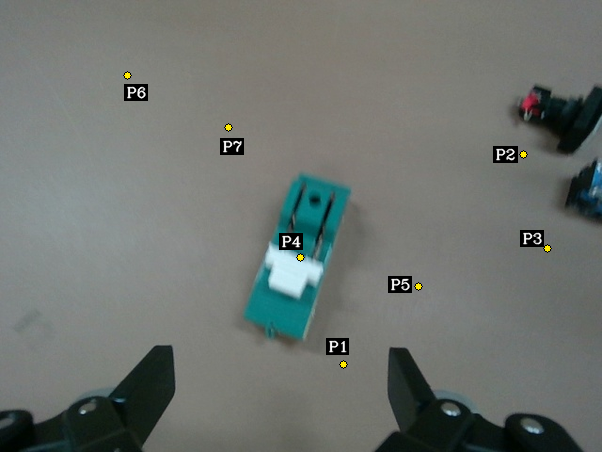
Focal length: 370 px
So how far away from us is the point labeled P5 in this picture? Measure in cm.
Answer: 28 centimeters
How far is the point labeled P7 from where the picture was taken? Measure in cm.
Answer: 33 centimeters
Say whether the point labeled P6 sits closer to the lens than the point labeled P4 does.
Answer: no
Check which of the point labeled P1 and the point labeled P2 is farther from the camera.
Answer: the point labeled P2
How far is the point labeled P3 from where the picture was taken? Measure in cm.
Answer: 29 centimeters
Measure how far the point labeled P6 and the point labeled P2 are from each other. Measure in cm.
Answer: 38 centimeters
